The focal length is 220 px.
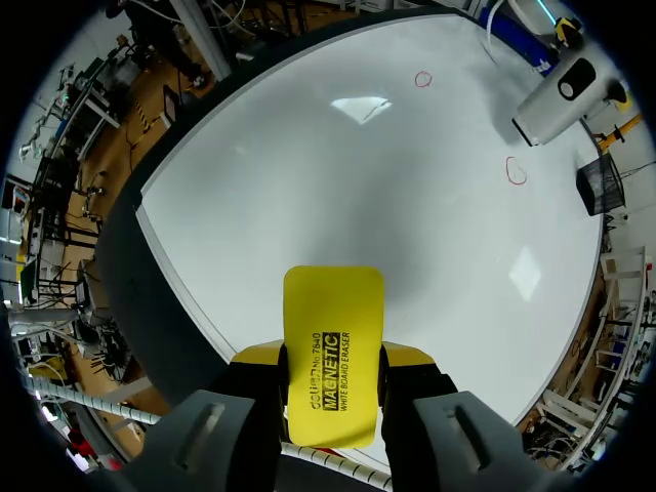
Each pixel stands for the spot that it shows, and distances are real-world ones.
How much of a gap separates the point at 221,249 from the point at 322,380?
0.147 m

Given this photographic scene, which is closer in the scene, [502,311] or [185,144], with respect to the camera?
[502,311]

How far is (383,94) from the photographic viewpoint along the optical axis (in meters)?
0.192

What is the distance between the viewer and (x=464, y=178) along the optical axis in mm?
177

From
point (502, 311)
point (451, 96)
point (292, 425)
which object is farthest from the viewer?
point (451, 96)

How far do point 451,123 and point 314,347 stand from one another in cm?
25.2

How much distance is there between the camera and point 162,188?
7.55 inches

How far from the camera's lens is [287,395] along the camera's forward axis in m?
0.081

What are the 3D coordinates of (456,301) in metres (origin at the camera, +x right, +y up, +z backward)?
(0.109, -0.045, -0.165)

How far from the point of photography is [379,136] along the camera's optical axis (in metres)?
0.185

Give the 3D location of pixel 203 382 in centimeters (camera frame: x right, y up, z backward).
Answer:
(-13.7, -13.9, -16.6)

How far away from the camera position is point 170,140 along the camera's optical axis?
0.658 ft

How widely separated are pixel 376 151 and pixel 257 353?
0.607 feet

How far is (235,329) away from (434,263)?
18.3 centimetres

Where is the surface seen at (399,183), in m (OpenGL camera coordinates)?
(0.058, 0.059, -0.179)

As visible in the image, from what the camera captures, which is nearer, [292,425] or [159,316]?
[292,425]

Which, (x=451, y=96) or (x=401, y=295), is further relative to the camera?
(x=451, y=96)

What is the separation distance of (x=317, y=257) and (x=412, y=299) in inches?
3.39

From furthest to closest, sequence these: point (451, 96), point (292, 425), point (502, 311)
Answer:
point (451, 96) → point (502, 311) → point (292, 425)

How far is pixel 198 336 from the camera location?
172 millimetres

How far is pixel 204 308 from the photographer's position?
0.174 m

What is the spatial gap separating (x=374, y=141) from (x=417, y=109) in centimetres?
7.6

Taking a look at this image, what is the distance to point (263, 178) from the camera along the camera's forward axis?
0.185 meters
